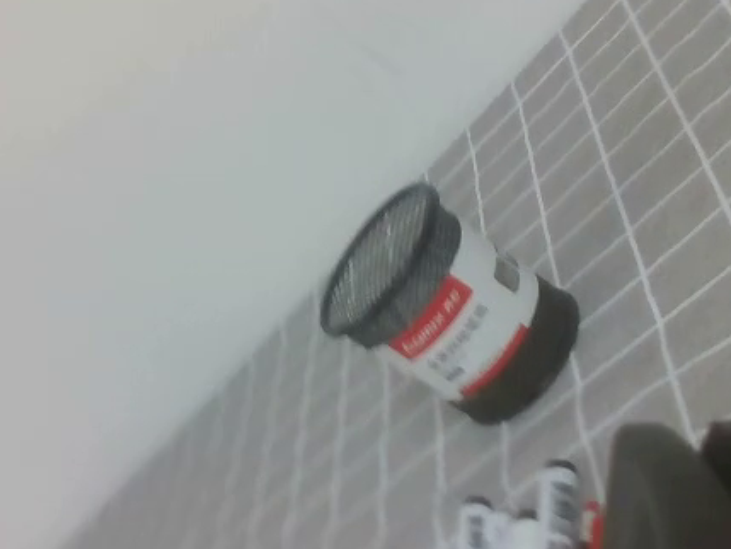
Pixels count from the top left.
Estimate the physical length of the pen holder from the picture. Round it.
13cm
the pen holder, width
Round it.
7cm
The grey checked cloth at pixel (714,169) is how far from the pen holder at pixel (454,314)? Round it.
14cm
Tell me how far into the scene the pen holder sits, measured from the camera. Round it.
48cm
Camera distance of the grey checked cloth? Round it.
48cm
